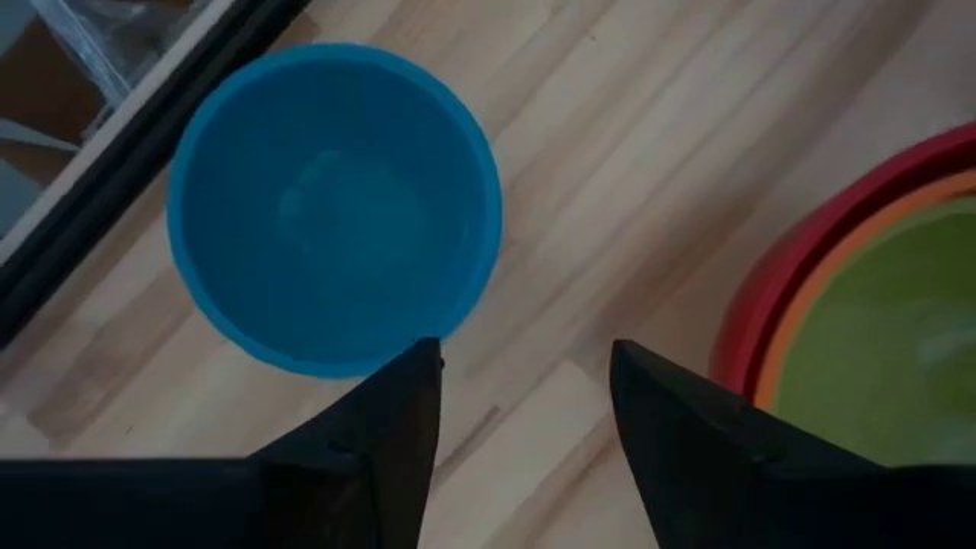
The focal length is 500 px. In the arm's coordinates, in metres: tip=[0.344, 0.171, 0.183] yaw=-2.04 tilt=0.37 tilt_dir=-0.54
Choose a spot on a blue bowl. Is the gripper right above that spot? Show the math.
Blue bowl: pixel (334, 206)
Going straight down, the gripper lands at: (503, 319)
Gap right in the image ~ -0.093 m
Gap up in the image ~ 0.064 m
Image right, in the arm's axes = (cos(yaw), sin(yaw)) = (cos(-2.04), sin(-2.04)) = (-0.452, -0.892)
Image up, in the arm's axes = (-sin(yaw), cos(yaw)) = (0.892, -0.452)
Move = gap right * image right + gap up * image up = -0.093 * (-0.452, -0.892) + 0.064 * (0.892, -0.452) = (0.099, 0.054) m
Target = tip + move = (0.344, 0.171) + (0.099, 0.054) = (0.443, 0.225) m
Distance to move = sqrt(0.099**2 + 0.054**2) = 0.113 m
Lined up (within 0.02 m)? 0.113 >= 0.02, so no
